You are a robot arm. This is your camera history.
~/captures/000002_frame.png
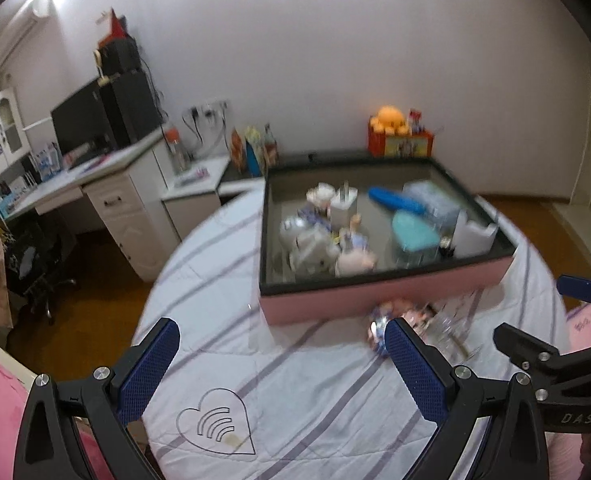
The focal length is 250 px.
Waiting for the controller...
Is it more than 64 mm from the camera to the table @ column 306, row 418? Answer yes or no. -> Yes
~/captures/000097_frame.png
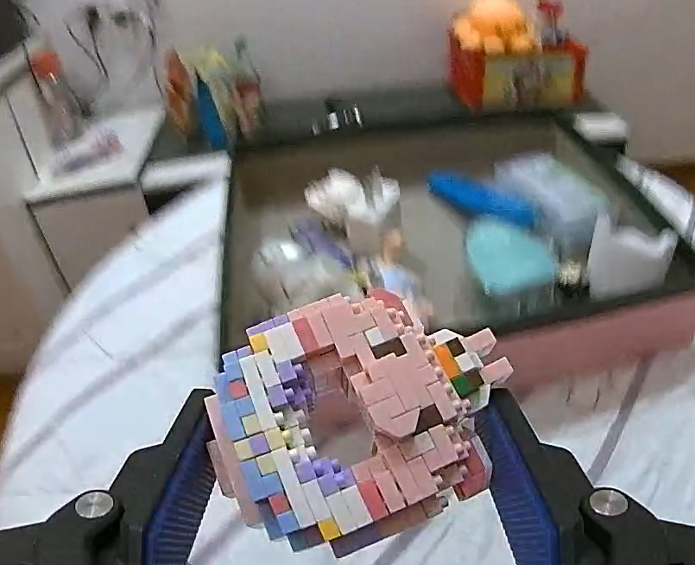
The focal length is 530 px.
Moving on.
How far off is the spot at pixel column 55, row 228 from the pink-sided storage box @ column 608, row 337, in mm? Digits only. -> 1226
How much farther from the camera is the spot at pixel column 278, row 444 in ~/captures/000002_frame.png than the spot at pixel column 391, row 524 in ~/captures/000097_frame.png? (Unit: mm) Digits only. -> 49
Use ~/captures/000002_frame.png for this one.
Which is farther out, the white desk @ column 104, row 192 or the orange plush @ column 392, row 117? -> orange plush
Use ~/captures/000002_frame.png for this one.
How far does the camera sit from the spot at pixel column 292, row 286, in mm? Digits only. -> 196
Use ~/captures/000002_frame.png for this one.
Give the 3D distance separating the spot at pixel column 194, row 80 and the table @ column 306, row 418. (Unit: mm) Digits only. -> 1439
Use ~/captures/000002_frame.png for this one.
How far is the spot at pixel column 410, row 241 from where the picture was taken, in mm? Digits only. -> 245
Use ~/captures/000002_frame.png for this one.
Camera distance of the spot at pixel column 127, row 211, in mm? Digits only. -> 942
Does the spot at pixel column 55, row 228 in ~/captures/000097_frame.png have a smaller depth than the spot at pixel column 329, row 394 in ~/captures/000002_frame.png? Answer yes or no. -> No
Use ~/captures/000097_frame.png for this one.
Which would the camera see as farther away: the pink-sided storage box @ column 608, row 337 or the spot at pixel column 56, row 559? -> pink-sided storage box @ column 608, row 337
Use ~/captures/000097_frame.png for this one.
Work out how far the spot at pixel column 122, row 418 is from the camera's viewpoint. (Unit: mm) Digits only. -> 282
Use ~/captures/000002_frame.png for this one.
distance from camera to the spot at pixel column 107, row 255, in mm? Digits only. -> 1493
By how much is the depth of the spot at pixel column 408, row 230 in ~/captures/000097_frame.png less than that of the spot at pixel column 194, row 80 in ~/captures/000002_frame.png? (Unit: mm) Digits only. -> 654
